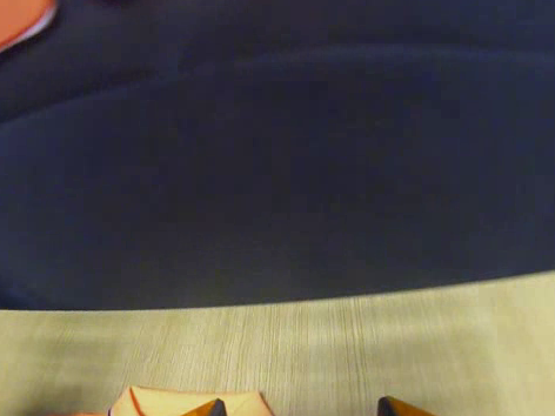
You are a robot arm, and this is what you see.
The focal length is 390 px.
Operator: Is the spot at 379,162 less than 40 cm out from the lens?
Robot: Yes
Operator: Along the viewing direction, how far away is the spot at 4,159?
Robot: Approx. 31.3 cm
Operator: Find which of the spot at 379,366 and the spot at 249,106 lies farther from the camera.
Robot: The spot at 379,366
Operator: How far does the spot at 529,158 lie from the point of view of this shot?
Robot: Approx. 27.7 cm
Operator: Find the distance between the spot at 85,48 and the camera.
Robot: Approx. 23.6 cm
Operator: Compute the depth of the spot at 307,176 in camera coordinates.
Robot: Approx. 30.5 cm
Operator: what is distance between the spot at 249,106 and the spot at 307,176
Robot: Approx. 8.2 cm
